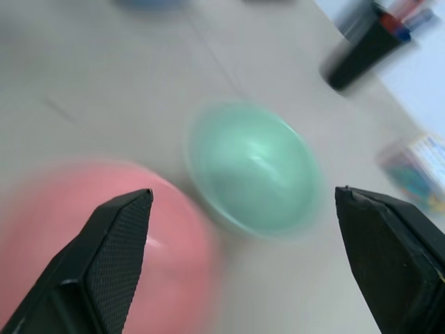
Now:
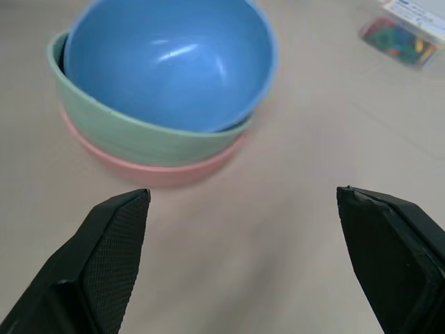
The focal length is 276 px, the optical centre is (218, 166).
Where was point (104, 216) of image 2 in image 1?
on the gripper
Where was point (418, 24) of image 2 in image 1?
[438, 179]
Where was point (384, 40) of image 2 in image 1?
[399, 177]
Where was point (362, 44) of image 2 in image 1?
[376, 173]
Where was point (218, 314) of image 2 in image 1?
out of view
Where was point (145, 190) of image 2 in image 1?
on the gripper
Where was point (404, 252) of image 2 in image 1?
on the gripper
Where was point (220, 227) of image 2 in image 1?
out of view
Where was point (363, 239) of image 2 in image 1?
on the gripper
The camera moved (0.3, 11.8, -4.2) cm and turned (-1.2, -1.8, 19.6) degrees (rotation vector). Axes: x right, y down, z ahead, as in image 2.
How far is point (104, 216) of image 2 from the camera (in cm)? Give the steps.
Match in image 1: it moves with the camera, so can't triangulate
Depth by eye ~ 7.2 cm
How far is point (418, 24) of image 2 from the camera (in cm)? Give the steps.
Match in image 1: (438, 179)
Lens distortion: small
Corrected for the turn = (438, 179) rotated by (1.2, 1.8, -19.6) degrees = (443, 95)
Shift in y = 95 - 24 = 71 px
Pixels from centre = 95 - 166 = -71 px
Depth = (focal length * move down - pixels from centre * move ahead) / shift = (276 * 11.8 - (-71) * (-4.2)) / 71 = (3256.8 - 298.2) / 71 = 2958.6 / 71 = 41.7 cm
